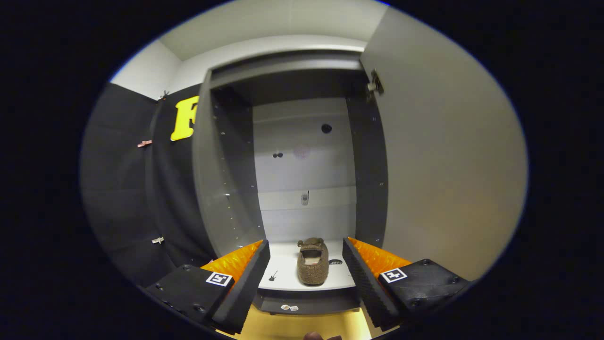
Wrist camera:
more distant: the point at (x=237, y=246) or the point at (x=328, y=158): The point at (x=328, y=158).
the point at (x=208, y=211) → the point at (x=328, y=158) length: 40 cm.
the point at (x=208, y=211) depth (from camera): 24 cm.
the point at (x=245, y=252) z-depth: 12 cm.
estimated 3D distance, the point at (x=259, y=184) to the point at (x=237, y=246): 27 cm.
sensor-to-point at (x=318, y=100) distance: 48 cm.
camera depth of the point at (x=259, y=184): 53 cm.
